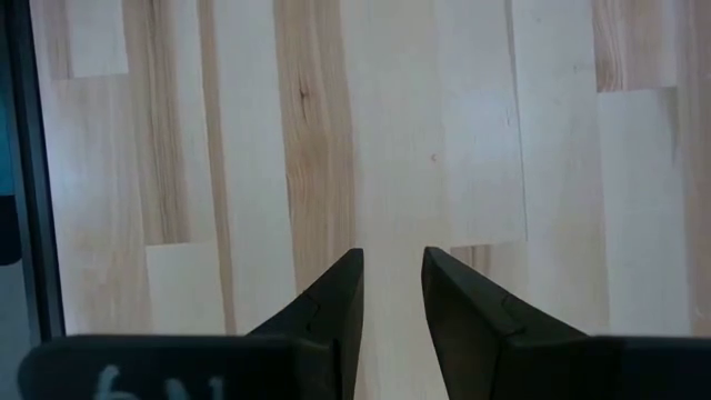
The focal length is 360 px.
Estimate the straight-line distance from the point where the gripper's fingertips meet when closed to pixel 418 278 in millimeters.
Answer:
105

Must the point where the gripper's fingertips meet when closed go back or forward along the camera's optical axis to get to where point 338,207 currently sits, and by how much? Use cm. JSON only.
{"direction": "forward", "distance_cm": 9.9}

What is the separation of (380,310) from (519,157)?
118 mm

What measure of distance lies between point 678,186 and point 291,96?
0.224 meters

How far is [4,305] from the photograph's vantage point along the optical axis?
225mm

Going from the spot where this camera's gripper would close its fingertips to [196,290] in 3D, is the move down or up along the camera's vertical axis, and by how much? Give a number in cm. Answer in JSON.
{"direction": "down", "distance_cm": 3.3}

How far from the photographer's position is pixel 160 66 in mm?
208

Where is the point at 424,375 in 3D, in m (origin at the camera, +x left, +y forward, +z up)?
(-0.038, 0.210, -0.100)

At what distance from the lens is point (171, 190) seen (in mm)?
211

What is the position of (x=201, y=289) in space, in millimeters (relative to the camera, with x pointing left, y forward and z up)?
(93, 213, -51)

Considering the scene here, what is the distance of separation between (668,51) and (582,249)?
119 mm

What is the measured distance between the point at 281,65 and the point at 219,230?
0.334 ft

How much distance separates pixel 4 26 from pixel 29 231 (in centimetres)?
11.9

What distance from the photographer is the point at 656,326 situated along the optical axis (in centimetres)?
20.4

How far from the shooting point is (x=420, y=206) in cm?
20.7

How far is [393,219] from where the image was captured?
0.207 meters

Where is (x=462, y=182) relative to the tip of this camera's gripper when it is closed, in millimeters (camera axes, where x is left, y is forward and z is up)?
(-48, 96, 30)

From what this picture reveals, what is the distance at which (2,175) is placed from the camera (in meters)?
0.213

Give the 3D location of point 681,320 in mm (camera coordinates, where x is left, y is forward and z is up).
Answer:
(-183, 204, -67)

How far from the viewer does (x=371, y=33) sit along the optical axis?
0.669 feet

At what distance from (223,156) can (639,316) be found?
0.255m

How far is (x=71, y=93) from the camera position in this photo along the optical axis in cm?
21.0
